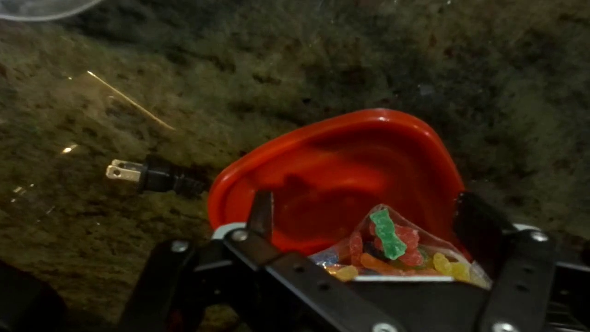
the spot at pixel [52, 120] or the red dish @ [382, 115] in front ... The red dish @ [382, 115]
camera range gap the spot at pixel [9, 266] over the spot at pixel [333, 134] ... 10.0 cm
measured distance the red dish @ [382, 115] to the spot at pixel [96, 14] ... 15.3 cm
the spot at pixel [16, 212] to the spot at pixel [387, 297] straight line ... 28.1 cm
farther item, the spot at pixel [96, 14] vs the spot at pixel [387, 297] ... The spot at pixel [96, 14]
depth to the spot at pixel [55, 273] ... 28.4 cm
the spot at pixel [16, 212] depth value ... 24.9 cm
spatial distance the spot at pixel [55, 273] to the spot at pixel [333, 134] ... 26.7 cm
